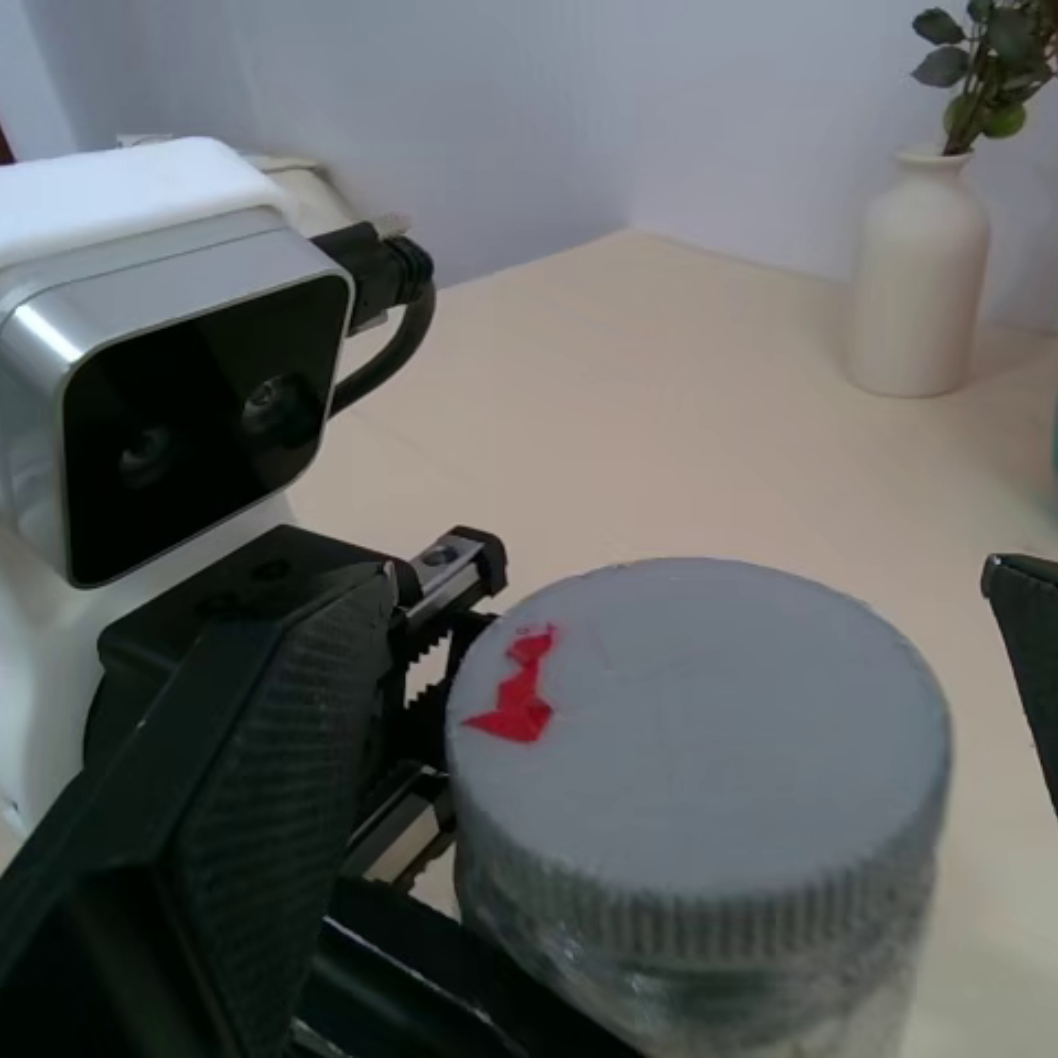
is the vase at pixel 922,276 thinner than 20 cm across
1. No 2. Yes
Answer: 2. Yes
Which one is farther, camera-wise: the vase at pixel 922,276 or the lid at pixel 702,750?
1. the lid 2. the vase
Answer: 2. the vase
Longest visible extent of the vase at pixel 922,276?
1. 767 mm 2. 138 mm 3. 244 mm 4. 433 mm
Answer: 2. 138 mm
